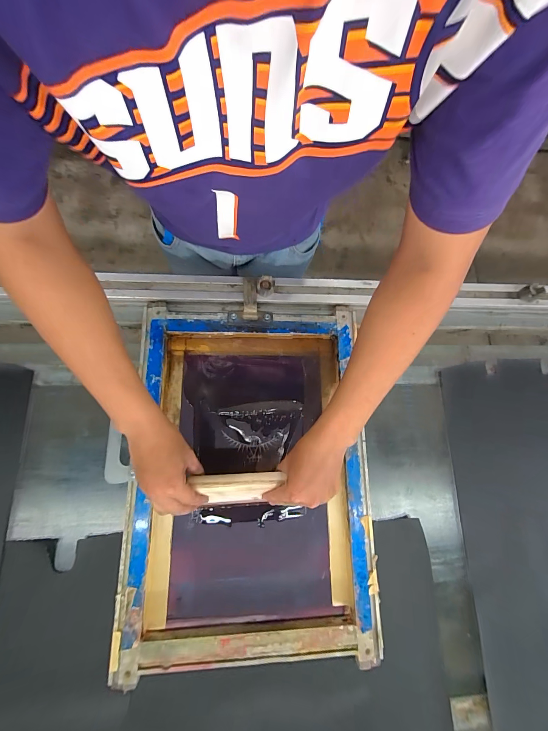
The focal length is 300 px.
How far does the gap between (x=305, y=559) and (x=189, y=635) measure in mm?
199

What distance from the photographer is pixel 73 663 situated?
18.20 inches

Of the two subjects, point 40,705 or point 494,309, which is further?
point 494,309

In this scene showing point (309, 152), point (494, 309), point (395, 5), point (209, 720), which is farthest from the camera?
point (494, 309)

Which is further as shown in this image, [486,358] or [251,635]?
[486,358]

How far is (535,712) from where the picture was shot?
0.467 m

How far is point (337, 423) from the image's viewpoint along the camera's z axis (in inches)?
14.79

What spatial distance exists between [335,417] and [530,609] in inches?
20.83

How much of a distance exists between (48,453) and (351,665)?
587 mm

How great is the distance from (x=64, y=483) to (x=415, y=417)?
63.4 centimetres

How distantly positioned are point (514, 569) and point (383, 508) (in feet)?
0.846

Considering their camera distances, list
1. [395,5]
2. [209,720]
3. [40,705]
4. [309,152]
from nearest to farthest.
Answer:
[395,5]
[309,152]
[40,705]
[209,720]

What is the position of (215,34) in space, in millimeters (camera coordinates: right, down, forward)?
(-37, -211, 193)

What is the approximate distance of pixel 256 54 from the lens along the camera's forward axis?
19.9cm

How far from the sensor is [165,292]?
0.575 m

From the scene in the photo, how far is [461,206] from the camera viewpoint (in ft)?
0.803

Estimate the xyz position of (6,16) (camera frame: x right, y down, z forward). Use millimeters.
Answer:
(-144, -188, 162)

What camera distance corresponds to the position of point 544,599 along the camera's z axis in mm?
527

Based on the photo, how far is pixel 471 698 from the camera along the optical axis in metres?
0.472

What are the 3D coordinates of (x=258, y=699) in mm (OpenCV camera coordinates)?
(-25, 545, 493)

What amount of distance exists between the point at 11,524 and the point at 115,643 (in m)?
0.238

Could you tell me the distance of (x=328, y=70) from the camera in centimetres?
19.6

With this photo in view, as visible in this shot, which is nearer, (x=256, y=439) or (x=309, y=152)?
(x=309, y=152)
